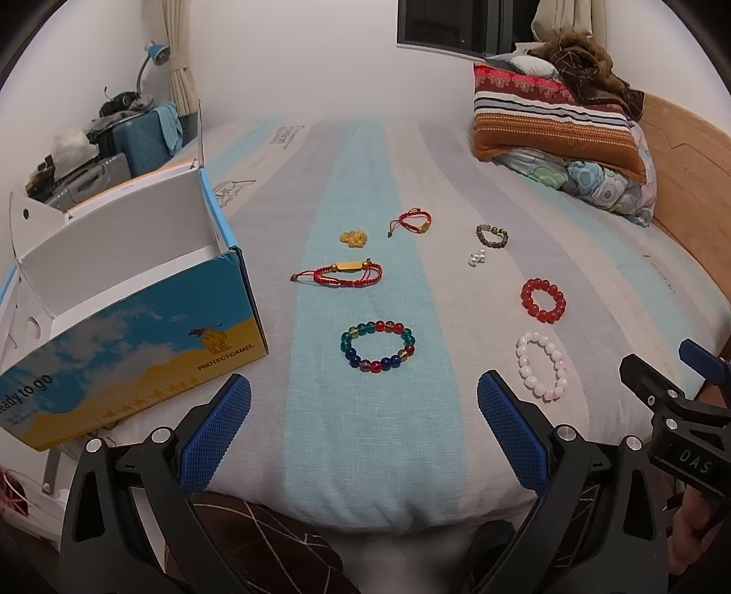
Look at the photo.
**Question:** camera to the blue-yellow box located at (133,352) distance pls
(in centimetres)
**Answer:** 15.0

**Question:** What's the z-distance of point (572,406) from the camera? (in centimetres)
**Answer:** 20.3

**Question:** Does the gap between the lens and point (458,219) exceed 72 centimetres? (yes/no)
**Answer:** no

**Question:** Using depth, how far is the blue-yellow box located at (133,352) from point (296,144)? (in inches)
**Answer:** 35.7

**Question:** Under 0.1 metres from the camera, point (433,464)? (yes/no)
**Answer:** no

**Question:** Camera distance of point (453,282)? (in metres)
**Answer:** 0.321

